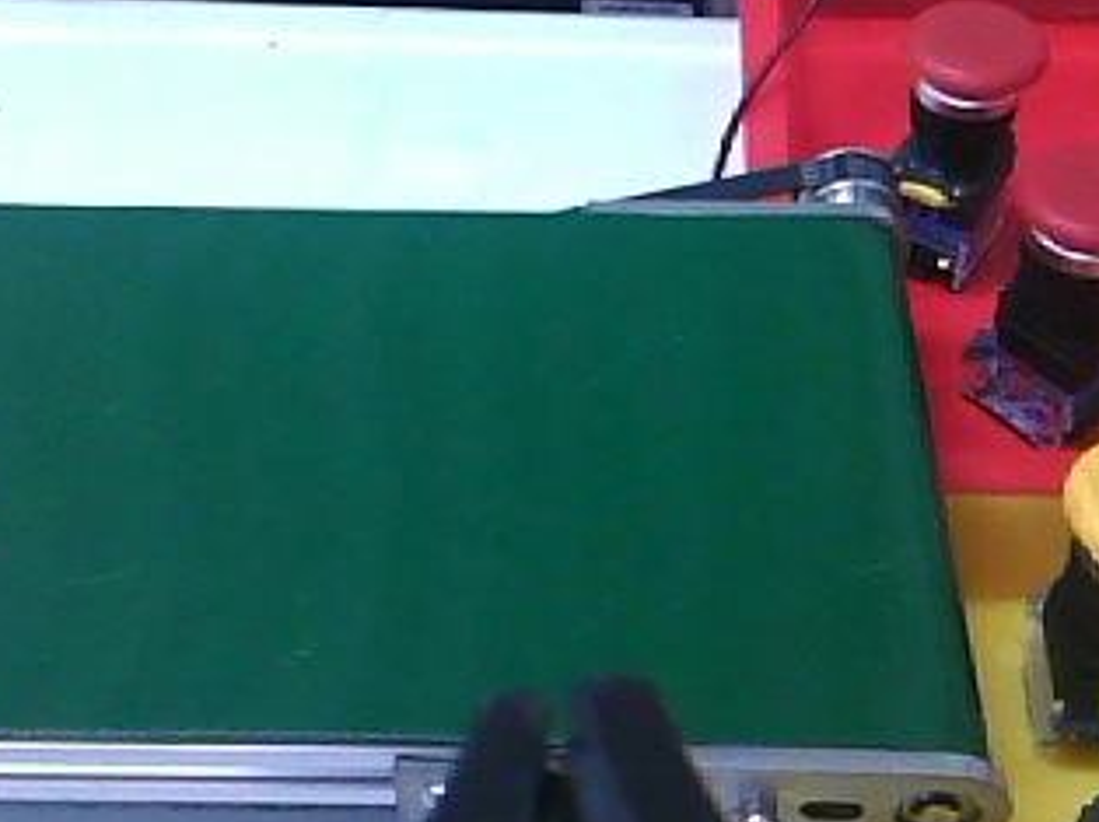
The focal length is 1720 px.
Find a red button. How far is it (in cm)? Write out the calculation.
Position in the image: (978, 50)
Edge pixels: (911, 50), (1048, 50)
Size in pixels = 1048 - 911 = 137 px
Physical size ~ 3.5 cm
Distance = focal length * physical size / size in pixels = 1720 * 3.5 / 137 = 43.9 cm
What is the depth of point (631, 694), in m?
0.111
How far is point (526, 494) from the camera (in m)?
0.360
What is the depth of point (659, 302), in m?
0.400
